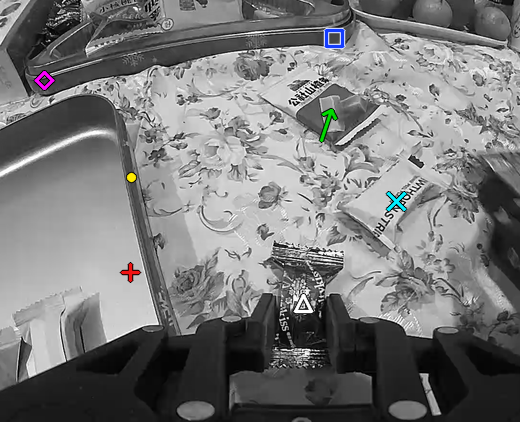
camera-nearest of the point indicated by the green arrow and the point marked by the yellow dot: The point marked by the yellow dot.
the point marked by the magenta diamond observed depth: 0.253 m.
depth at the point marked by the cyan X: 0.178 m.
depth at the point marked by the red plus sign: 0.178 m.
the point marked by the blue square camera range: 0.271 m.
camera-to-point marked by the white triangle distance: 0.148 m.
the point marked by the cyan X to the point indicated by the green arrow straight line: 0.081 m.
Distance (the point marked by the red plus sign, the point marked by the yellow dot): 0.048 m.
